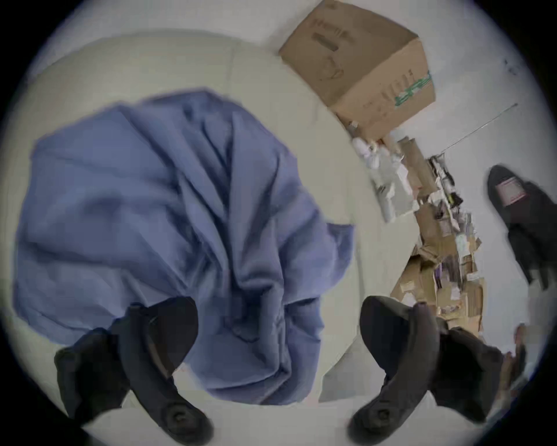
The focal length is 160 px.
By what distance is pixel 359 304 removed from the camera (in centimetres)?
23.4

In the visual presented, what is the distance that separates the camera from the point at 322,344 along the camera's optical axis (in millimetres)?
175

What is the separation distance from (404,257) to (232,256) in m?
0.53

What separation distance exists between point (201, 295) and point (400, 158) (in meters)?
0.82

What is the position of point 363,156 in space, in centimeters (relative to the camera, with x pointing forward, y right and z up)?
(47.6, 28.2, 22.4)

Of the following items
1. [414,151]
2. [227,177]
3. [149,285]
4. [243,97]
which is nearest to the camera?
[149,285]

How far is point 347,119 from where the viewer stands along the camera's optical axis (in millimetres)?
573

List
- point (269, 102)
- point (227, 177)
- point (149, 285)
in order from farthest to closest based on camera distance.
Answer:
point (269, 102) → point (227, 177) → point (149, 285)

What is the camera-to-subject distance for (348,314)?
0.21m

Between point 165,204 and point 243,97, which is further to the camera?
point 243,97

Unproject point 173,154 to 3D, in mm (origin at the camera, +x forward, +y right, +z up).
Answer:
(117, -92, 61)

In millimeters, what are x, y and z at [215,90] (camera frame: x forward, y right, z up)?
(226, -117, 247)

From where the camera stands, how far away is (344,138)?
0.46 m

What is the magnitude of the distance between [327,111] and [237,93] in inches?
14.65

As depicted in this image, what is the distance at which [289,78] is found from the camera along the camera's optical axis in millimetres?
453

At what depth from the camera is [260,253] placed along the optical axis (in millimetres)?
126

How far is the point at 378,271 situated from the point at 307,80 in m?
0.76

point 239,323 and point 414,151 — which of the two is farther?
point 414,151

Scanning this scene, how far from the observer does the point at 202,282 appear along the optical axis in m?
0.12

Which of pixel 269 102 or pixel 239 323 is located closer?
pixel 239 323

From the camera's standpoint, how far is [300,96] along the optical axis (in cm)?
41.3

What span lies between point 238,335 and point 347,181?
354mm

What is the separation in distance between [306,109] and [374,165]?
292mm
